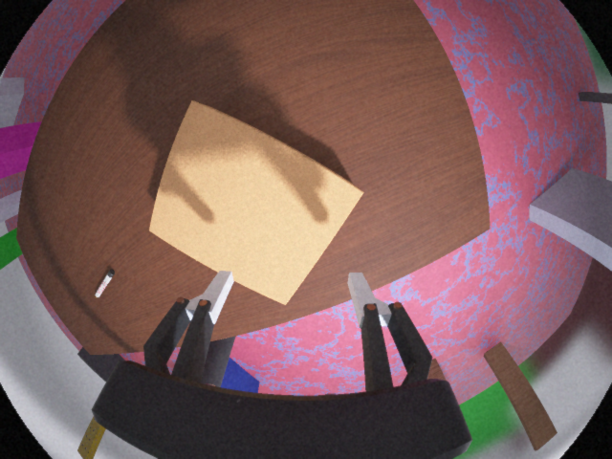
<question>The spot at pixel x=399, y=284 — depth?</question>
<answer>About 39.8 inches.</answer>
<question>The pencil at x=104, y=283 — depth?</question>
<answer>About 9.0 inches.</answer>
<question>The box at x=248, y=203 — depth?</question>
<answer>About 6.1 inches.</answer>
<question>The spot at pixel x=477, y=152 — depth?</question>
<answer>About 6.7 inches.</answer>
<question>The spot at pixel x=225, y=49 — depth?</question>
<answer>About 5.4 inches.</answer>
